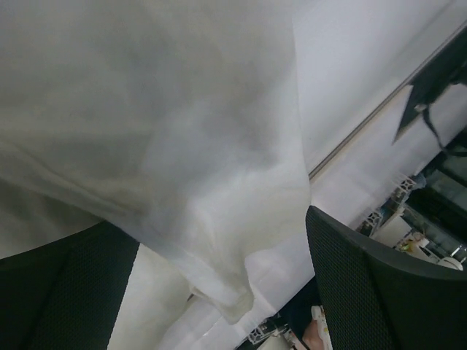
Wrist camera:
1. Do I correct left or right to get aligned with the cloth at (149, 111)?
(a) left
(b) right
a
